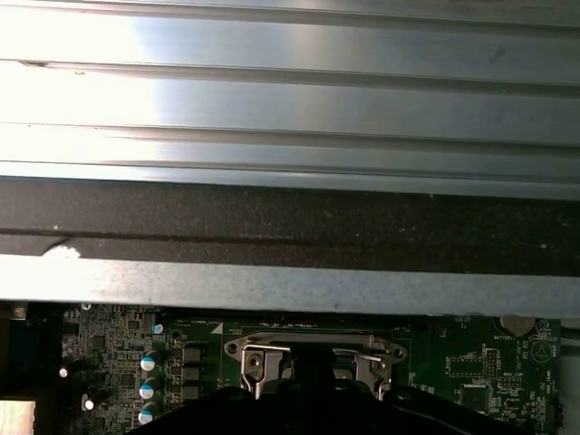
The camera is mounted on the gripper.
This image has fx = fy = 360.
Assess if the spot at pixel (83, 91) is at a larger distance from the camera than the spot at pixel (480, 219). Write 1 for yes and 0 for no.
1
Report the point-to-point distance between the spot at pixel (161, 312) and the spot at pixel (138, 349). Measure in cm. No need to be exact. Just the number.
3
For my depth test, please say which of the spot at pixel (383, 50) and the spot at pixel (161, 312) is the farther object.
spot at pixel (383, 50)
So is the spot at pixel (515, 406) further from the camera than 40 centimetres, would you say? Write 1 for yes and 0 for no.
0
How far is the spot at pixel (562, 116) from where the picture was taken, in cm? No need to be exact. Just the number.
23
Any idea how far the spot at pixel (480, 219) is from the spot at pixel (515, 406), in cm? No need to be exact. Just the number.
21
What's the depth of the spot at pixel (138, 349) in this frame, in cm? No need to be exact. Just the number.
20
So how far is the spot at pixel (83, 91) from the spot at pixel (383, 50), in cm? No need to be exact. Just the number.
19
